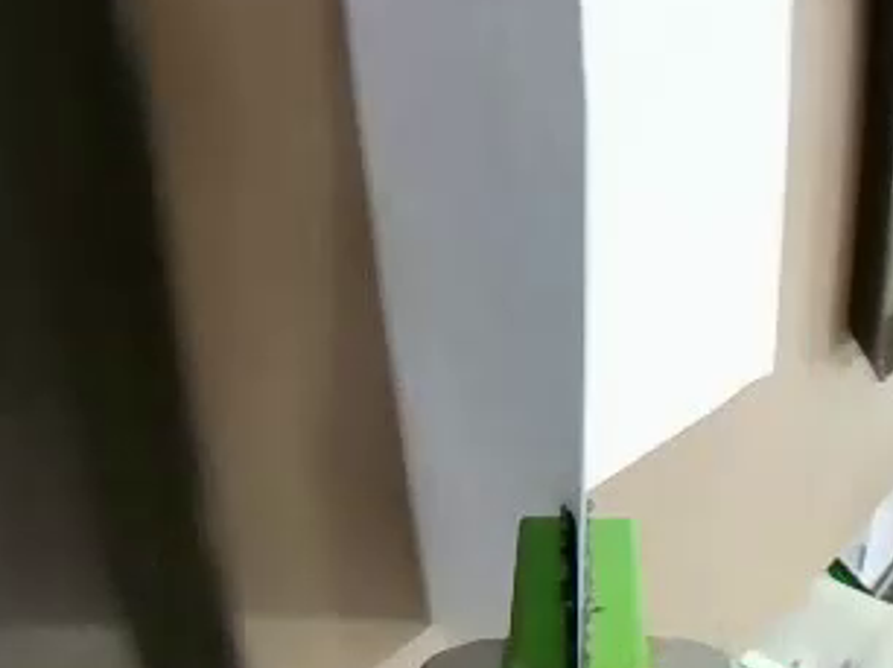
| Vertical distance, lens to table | 21.0 centimeters. |
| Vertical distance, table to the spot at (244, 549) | 0.0 centimeters. |
